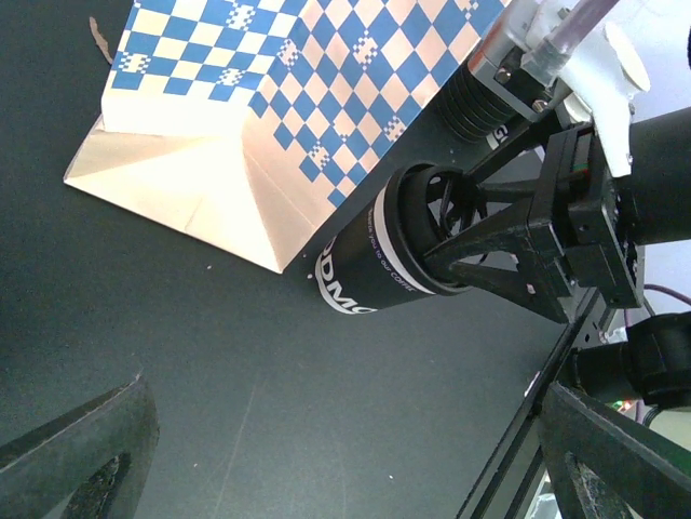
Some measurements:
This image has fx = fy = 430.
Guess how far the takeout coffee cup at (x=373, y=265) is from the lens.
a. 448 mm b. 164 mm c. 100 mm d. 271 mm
d.
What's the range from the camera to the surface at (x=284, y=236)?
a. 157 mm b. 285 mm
b.
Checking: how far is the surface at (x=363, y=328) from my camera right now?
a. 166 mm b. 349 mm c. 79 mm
b.
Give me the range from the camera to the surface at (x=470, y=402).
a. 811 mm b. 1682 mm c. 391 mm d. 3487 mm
c.
